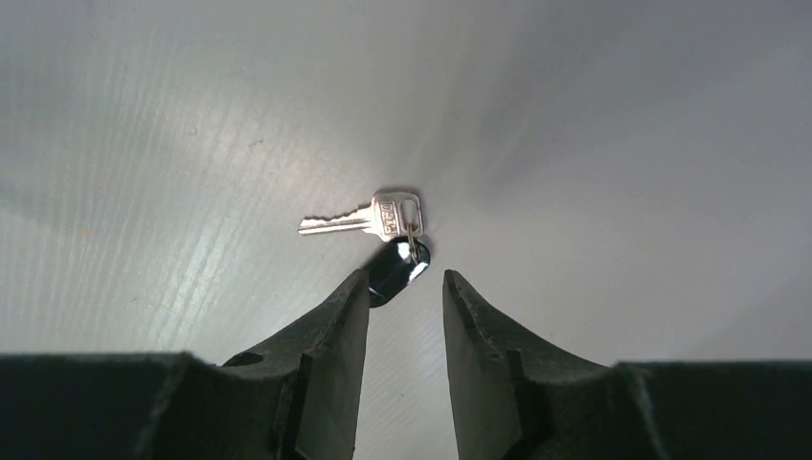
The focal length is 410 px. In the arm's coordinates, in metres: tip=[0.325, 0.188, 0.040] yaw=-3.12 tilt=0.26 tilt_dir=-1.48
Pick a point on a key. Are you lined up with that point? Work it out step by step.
Key: at (384, 219)
Going straight down, the gripper lands at: (405, 227)
Offset right in the picture ≈ -0.009 m
Offset up in the picture ≈ 0.004 m
Picture right, in the arm's axes = (cos(yaw), sin(yaw)) = (cos(-3.12), sin(-3.12)) = (-1.000, -0.022)
Picture up, in the arm's axes = (-sin(yaw), cos(yaw)) = (0.022, -1.000)
Move = offset right × picture right + offset up × picture up = -0.009 × (-1.000, -0.022) + 0.004 × (0.022, -1.000) = (0.009, -0.004) m
New position = tip + move = (0.325, 0.188) + (0.009, -0.004) = (0.334, 0.184) m
Distance to move = √(0.009² + (-0.004)²) = 0.010 m
Lined up (within 0.02 m)? 0.010 < 0.02, so yes
